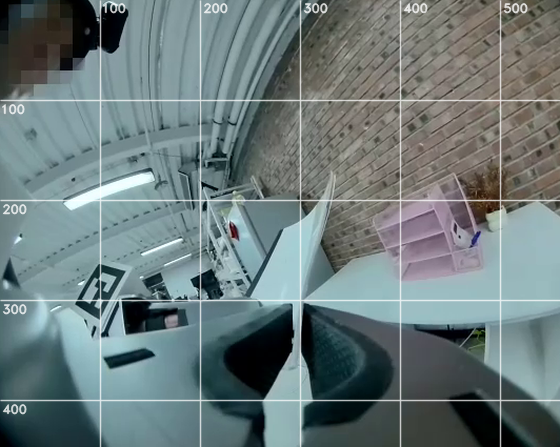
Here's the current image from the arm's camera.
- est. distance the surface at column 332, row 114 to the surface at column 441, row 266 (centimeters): 103.3
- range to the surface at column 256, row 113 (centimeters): 152.8
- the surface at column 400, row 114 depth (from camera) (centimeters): 57.3
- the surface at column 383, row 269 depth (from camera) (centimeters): 68.8
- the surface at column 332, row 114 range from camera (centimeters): 88.6
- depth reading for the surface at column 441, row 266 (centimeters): 38.5
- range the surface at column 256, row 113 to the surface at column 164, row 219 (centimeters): 298.5
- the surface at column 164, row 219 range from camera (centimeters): 315.2
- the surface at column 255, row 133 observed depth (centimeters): 166.0
